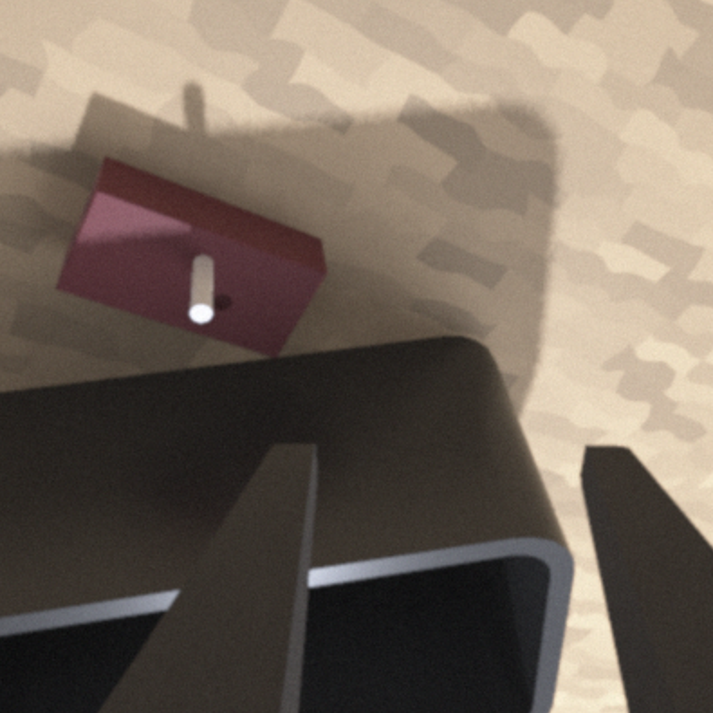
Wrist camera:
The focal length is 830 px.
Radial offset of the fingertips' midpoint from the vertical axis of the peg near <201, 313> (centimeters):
5.1 centimeters
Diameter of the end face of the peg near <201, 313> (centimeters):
0.5 centimeters
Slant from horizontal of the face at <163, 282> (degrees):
0 degrees
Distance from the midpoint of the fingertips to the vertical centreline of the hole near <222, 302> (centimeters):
5.6 centimeters
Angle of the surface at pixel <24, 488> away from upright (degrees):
0 degrees
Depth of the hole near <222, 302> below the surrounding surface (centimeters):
0.3 centimeters
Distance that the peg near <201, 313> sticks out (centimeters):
2.2 centimeters
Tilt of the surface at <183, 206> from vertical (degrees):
0 degrees
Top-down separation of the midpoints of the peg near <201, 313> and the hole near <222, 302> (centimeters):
1.4 centimeters
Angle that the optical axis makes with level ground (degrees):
49 degrees
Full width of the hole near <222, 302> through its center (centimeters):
0.5 centimeters
